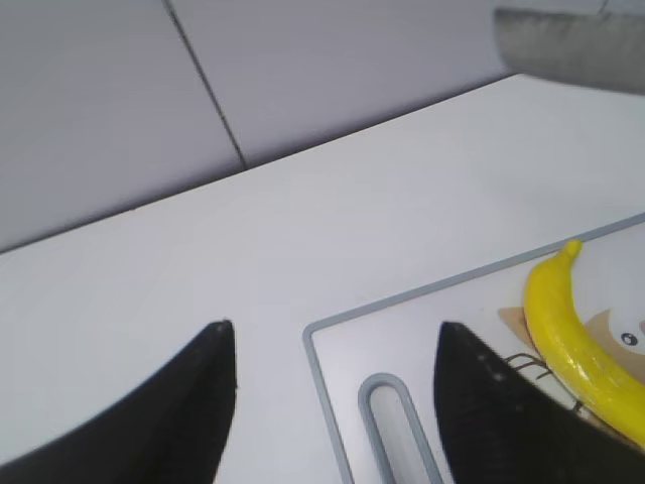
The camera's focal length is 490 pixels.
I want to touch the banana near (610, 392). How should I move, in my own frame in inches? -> Getting the fingertips onto the banana requires moving 7.4 inches to the right, 5.8 inches down and 6.8 inches forward.
